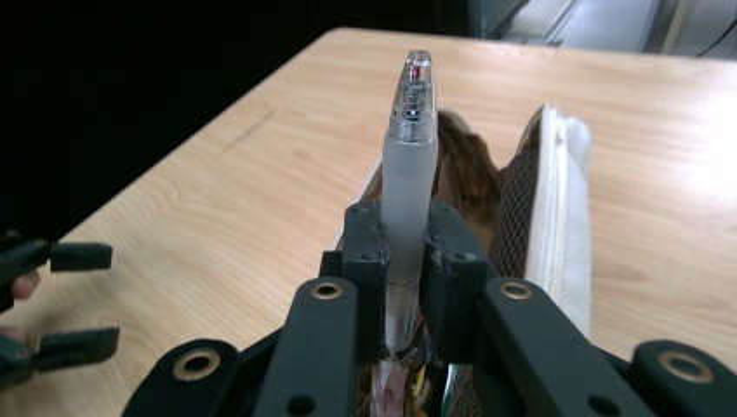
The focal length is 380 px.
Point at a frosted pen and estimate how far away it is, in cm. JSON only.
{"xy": [411, 141], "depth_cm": 8.1}
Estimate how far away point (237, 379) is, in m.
0.06
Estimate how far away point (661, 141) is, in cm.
28.4
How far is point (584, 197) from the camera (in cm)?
15.3
